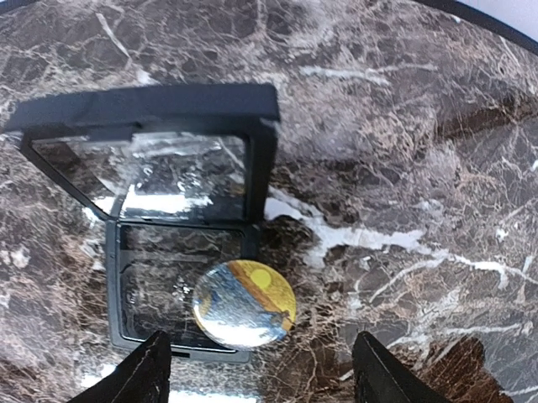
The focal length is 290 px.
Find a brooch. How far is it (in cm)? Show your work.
Pixel: (245, 304)
Opposite edges: (192, 304), (296, 304)
Size in the image = 296 − 192 = 104 px
Physical size ≈ 4.3 cm
Depth = focal length × physical size / size in the image = 290 × 4.3 / 104 = 12.0 cm
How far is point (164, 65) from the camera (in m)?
0.126
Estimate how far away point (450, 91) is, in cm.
13.3
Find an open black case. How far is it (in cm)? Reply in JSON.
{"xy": [181, 252], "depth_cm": 12.8}
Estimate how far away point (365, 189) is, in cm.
13.1
